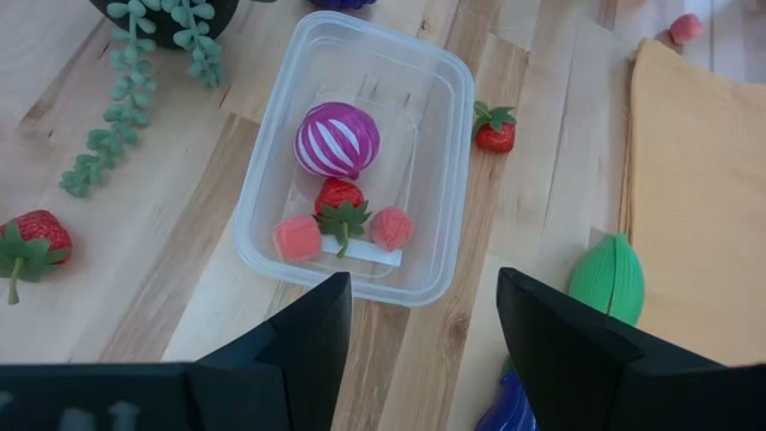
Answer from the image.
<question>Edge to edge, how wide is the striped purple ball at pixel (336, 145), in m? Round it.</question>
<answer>0.05 metres.</answer>
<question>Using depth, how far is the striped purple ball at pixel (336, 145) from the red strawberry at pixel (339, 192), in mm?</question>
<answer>29 millimetres.</answer>
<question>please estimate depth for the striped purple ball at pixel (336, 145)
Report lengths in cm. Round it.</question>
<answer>22 centimetres.</answer>
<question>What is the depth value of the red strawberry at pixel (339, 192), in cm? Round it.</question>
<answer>24 centimetres.</answer>
